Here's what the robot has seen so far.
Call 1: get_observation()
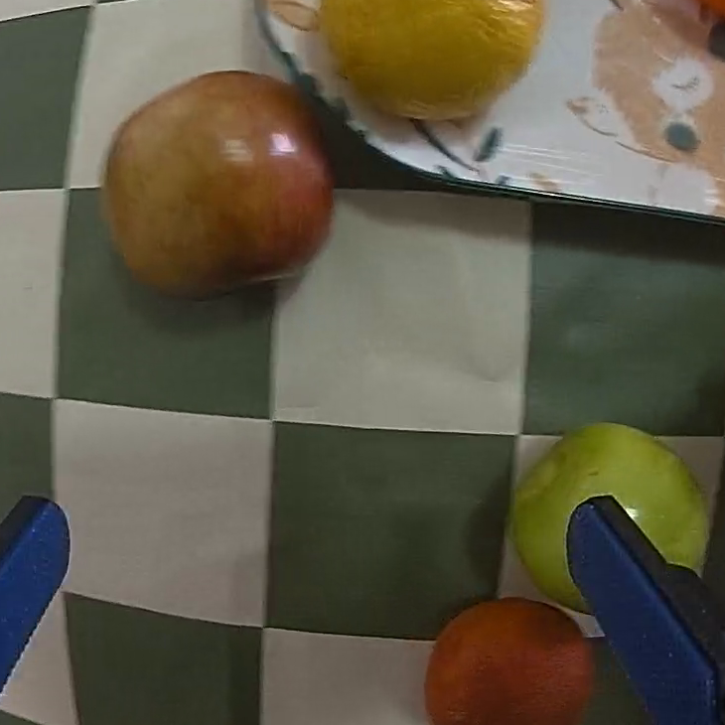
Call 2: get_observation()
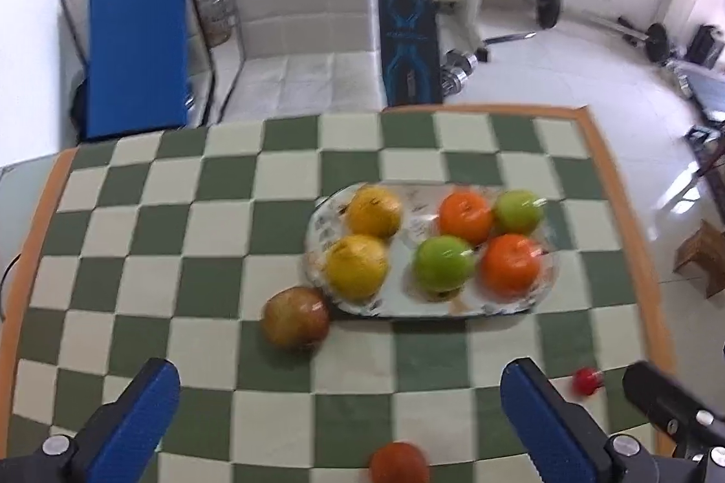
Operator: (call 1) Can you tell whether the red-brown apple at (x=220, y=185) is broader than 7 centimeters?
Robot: nope
